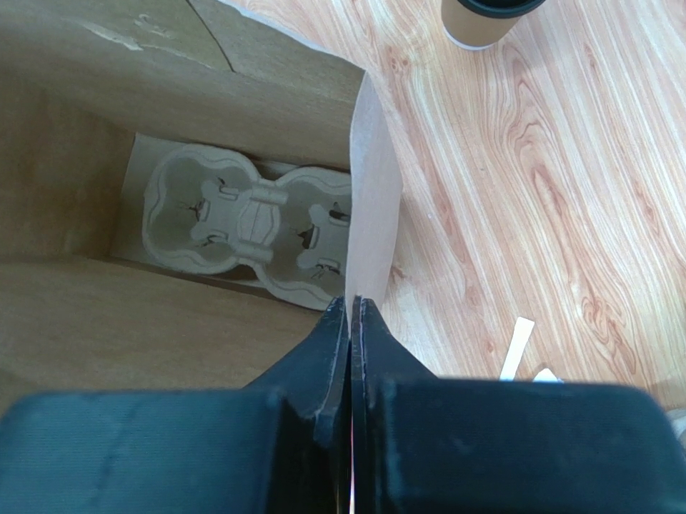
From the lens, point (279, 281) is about 0.41 metres away.
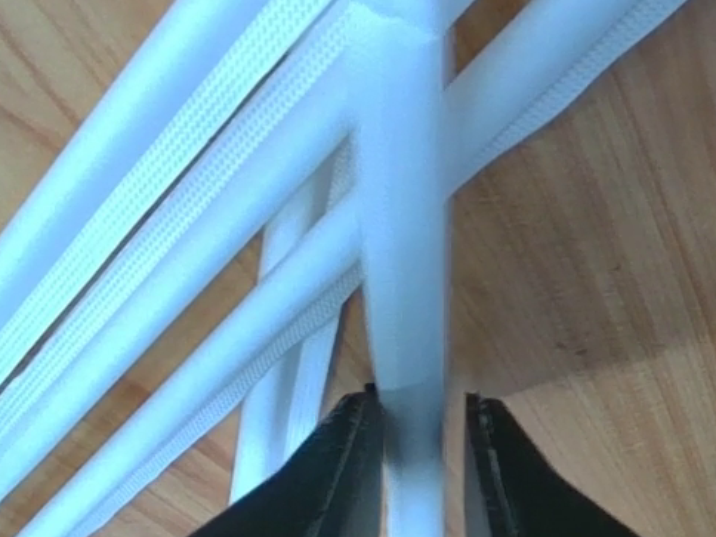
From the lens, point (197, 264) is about 0.12 metres away.
